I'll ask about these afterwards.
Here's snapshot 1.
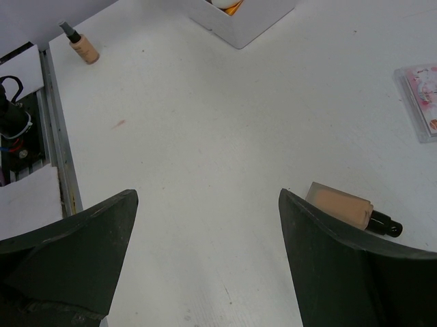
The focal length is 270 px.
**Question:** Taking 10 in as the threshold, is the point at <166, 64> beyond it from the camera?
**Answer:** Yes.

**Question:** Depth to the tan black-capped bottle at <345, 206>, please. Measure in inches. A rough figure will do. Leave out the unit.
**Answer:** 12

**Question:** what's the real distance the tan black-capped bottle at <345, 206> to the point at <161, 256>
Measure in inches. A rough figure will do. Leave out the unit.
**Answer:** 9

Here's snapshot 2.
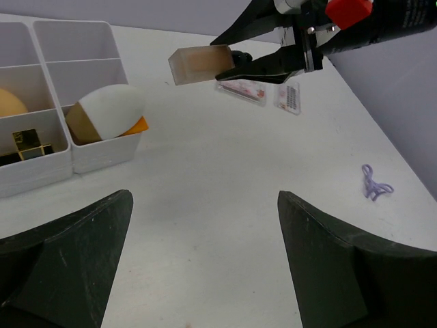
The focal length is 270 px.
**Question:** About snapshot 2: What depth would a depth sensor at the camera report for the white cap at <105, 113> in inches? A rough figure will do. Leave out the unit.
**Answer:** 13

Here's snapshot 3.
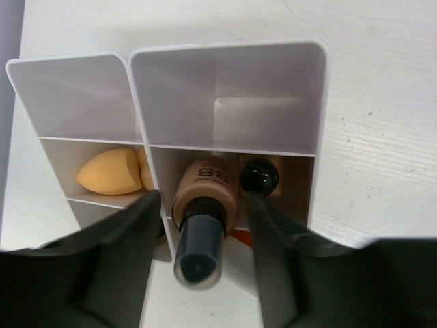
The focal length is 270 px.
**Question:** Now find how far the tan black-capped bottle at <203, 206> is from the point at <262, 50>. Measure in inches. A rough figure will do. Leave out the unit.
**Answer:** 3

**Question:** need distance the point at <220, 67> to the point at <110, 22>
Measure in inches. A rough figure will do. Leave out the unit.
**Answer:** 8

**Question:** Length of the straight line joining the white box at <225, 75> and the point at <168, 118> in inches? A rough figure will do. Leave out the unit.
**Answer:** 2

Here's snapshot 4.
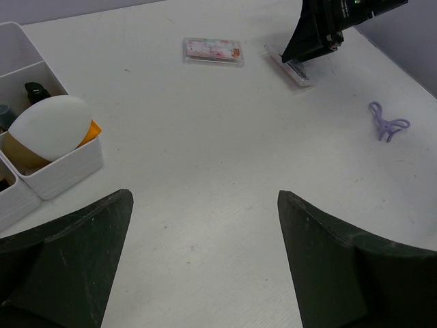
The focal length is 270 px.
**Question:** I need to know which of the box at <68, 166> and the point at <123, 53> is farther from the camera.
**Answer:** point at <123, 53>

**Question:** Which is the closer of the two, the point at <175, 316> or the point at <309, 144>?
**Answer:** point at <175, 316>

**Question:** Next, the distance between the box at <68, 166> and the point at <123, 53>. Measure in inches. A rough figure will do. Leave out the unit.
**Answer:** 11

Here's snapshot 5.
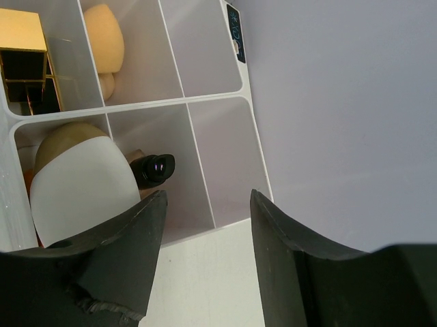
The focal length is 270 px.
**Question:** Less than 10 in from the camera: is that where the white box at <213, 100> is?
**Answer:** Yes.

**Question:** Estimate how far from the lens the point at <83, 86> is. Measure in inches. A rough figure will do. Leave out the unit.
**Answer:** 7

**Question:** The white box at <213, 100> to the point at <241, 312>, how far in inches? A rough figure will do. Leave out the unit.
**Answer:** 11

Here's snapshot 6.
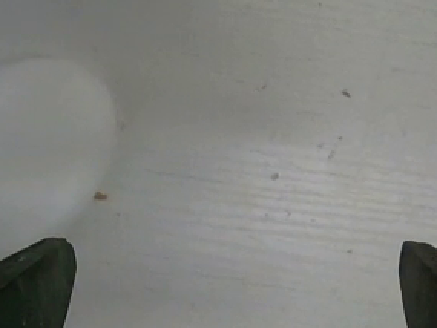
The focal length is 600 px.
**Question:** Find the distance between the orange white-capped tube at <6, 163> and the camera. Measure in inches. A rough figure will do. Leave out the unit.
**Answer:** 9

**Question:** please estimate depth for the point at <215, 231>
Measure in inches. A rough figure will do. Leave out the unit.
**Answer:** 10

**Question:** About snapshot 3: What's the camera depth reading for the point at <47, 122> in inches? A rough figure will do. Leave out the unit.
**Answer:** 8

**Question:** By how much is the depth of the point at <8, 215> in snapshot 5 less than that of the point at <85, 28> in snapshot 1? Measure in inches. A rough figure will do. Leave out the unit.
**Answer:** 19

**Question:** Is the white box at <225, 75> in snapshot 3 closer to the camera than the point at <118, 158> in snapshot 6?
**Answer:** Yes.

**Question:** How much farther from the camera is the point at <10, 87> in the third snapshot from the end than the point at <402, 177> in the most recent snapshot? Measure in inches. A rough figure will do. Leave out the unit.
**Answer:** 2

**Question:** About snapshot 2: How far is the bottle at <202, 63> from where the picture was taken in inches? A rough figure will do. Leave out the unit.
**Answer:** 12

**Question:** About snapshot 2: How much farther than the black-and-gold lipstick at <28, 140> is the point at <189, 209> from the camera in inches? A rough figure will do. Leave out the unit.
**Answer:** 5

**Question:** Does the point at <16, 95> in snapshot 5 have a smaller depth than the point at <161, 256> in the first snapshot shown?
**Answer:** Yes.

